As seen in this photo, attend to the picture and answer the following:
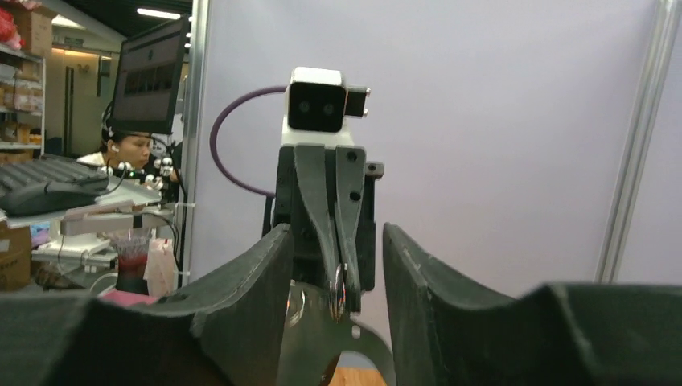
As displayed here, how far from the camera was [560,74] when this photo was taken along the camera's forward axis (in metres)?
0.79

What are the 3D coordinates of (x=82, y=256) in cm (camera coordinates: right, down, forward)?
(-85.1, 22.0, 114.0)

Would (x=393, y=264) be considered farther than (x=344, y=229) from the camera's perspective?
No

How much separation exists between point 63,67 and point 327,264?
5383 mm

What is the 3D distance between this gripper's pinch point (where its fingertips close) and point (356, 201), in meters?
0.07

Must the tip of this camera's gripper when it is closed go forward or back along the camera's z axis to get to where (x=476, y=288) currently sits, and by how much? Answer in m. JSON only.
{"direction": "back", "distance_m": 0.070}

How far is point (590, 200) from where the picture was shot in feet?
2.74

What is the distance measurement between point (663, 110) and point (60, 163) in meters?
1.27

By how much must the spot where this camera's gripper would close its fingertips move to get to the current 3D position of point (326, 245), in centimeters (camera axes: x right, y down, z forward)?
(0.0, 1.1, 3.4)

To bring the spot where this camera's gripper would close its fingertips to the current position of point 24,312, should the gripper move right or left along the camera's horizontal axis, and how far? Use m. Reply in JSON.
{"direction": "left", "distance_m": 0.025}

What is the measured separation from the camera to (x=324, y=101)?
24.9cm

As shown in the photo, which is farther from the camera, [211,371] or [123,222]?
[123,222]

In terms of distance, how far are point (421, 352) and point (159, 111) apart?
644 millimetres

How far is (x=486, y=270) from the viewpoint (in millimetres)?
843

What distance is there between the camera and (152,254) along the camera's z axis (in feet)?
2.96

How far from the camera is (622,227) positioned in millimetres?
823

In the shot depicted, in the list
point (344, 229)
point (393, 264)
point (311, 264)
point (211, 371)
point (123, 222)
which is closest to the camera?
point (211, 371)

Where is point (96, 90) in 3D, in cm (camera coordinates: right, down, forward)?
(-298.9, -124.6, 423.1)

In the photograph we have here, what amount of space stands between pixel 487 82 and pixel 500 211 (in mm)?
302

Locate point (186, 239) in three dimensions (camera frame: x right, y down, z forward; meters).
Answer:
(-0.333, 0.107, 0.761)

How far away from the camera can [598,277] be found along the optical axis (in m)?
0.86

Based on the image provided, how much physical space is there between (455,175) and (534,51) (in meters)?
0.33

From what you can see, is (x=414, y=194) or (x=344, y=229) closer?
(x=344, y=229)

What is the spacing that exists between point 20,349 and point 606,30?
3.449 ft

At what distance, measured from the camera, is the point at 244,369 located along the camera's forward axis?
0.256 ft

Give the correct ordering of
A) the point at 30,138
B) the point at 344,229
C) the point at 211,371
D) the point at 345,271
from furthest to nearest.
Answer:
the point at 30,138
the point at 344,229
the point at 345,271
the point at 211,371

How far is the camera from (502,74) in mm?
776
